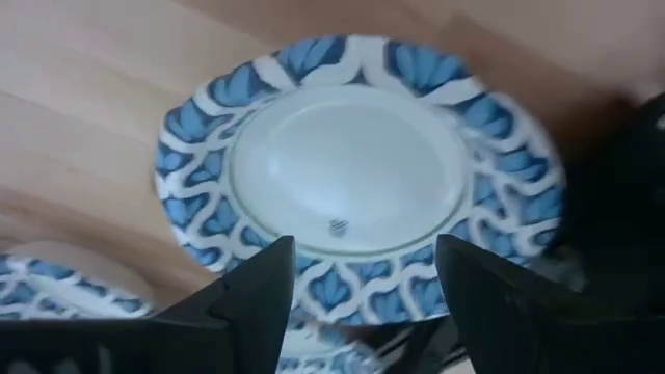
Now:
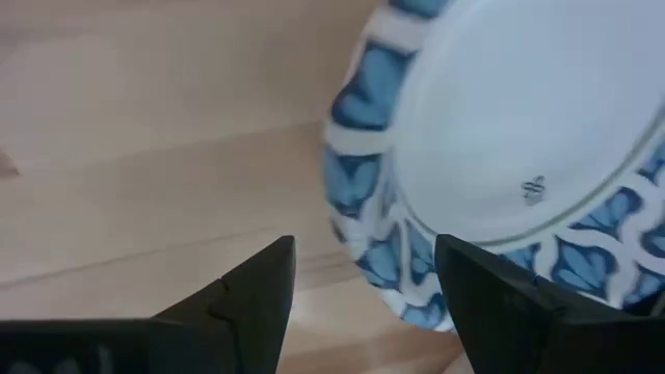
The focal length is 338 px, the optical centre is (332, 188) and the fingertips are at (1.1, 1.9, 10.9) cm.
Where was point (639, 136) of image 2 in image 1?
[417, 237]
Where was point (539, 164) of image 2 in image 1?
[345, 214]
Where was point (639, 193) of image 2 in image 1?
[391, 269]
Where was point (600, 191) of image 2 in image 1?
[376, 254]
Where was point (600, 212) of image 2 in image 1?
[367, 266]
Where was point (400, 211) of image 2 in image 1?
[218, 188]
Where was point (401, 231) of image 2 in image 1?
[211, 200]
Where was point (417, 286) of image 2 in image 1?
[201, 236]
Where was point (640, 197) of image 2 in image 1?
[390, 272]
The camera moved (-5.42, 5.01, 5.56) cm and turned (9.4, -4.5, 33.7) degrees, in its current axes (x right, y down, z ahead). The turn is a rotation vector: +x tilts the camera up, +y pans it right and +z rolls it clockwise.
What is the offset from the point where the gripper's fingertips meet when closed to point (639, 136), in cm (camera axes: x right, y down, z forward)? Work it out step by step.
Same point in image 1: (417, 237)
Lens distortion: small
Without the rotation = (417, 237) rotated by (-9.4, 4.5, -33.7) degrees = (477, 227)
Disparity in x = 477 - 639 = -162 px
Pixels from centre = 477 - 332 = 145 px
Depth = (focal length * move right - pixels from centre * move ahead) / disparity = (338 * (-5.42) - 145 * 5.56) / (-162) = (-1831.96 - 806.2) / (-162) = -2638.16 / (-162) = 16.3 cm
Right of the camera ≈ 15.0 cm
Down from the camera ≈ -2.5 cm
Offset = (right, down, depth) - fingertips = (15.0, -2.5, 16.3) - (1.1, 1.9, 10.9) = (13.9, -4.4, 5.4) cm
Between the fingers? no
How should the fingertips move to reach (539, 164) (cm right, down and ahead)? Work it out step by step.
Same point in image 1: (345, 214)
Lens distortion: small
Without the rotation = (345, 214) rotated by (-9.4, 4.5, -33.7) degrees = (400, 248)
Disparity in x = 400 - 539 = -139 px
Pixels from centre = 400 - 332 = 68 px
Depth = (focal length * move right - pixels from centre * move ahead) / disparity = (338 * (-5.42) - 68 * 5.56) / (-139) = (-1831.96 - 378.08) / (-139) = -2210.04 / (-139) = 15.9 cm
Right of the camera = (x - centre x) * depth / focal length = (539 - 332) * 15.9 / 338 = 9.7 cm
Down from the camera = (y - centre y) * depth / focal length = (164 - 188) * 15.9 / 338 = -1.1 cm
Offset = (right, down, depth) - fingertips = (9.7, -1.1, 15.9) - (1.1, 1.9, 10.9) = (8.6, -3.0, 5.0) cm
Between the fingers? no
